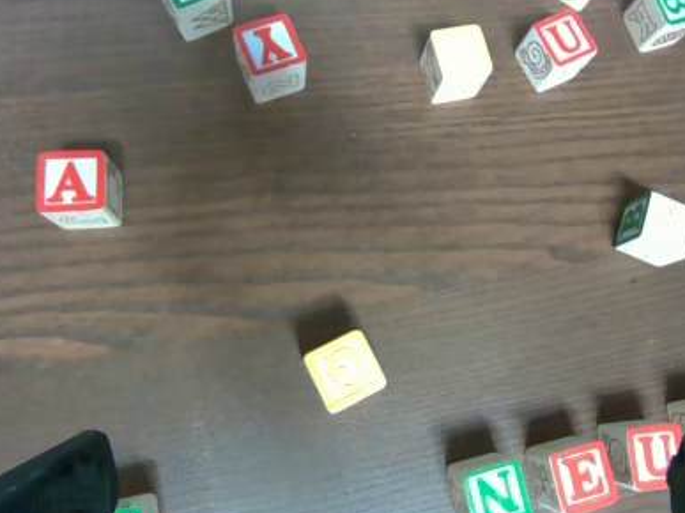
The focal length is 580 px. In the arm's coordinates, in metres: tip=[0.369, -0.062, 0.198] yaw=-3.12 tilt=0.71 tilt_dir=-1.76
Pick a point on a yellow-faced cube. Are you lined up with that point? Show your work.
Yellow-faced cube: at (342, 367)
Where the gripper would land if it went straight down: (312, 422)
Gap right in the image ≈ 0.011 m
Gap up in the image ≈ 0.027 m
Image right, in the arm's axes = (cos(yaw), sin(yaw)) = (cos(-3.12), sin(-3.12)) = (-1.000, -0.022)
Image up, in the arm's axes = (-sin(yaw), cos(yaw)) = (0.022, -1.000)
Move = gap right * image right + gap up * image up = 0.011 * (-1.000, -0.022) + 0.027 * (0.022, -1.000) = (-0.010, -0.027) m
New position = tip + move = (0.369, -0.062) + (-0.010, -0.027) = (0.359, -0.089) m
Length of the move = sqrt((-0.010)^2 + (-0.027)^2) = 0.029 m
Lined up (within 0.02 m)? 0.029 >= 0.02, so no
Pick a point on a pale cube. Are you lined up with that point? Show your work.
Pale cube: at (661, 220)
Where the gripper would land if it went straight down: (312, 422)
Gap right in the image ≈ 0.182 m
Gap up in the image ≈ 0.108 m
Image right, in the arm's axes = (cos(yaw), sin(yaw)) = (cos(-3.12), sin(-3.12)) = (-1.000, -0.022)
Image up, in the arm's axes = (-sin(yaw), cos(yaw)) = (0.022, -1.000)
Move = gap right * image right + gap up * image up = 0.182 * (-1.000, -0.022) + 0.108 * (0.022, -1.000) = (-0.180, -0.112) m
New position = tip + move = (0.369, -0.062) + (-0.180, -0.112) = (0.189, -0.174) m
Length of the move = sqrt((-0.180)^2 + (-0.112)^2) = 0.212 m
Lined up (within 0.02 m)? 0.212 >= 0.02, so no
